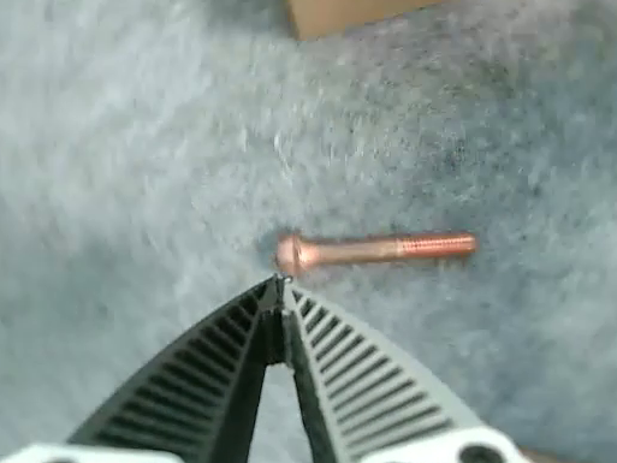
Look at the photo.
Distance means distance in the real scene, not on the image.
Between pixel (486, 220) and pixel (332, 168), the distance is 6.5 cm.
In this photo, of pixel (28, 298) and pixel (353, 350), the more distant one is pixel (28, 298).
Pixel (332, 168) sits 22.3 cm from the camera.
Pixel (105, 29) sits 23.7 cm from the camera.
